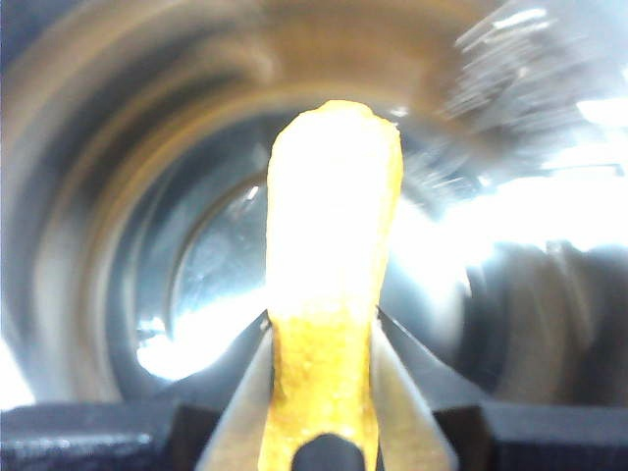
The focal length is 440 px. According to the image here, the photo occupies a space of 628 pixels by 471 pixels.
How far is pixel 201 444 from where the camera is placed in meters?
0.07

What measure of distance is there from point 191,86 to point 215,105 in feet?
0.04

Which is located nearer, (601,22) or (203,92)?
(601,22)

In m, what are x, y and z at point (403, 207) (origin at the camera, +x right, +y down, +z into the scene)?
(0.040, -0.013, 0.215)

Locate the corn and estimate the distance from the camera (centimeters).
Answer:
(328, 294), 10.4 centimeters

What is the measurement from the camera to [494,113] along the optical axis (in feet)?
0.56

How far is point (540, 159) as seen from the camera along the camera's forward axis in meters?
0.17

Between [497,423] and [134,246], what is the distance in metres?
0.17

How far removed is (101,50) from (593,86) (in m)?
0.16

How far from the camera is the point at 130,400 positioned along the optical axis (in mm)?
80

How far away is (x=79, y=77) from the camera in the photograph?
14.0cm

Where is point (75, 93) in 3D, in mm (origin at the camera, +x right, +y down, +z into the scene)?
(-79, -45, 142)

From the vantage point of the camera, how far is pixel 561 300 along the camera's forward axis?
18.2 centimetres

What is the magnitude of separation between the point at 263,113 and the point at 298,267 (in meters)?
0.11

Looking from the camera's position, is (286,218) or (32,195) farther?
(32,195)

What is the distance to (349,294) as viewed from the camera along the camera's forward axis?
4.11 inches

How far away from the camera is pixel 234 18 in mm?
152

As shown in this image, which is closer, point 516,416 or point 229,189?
point 516,416
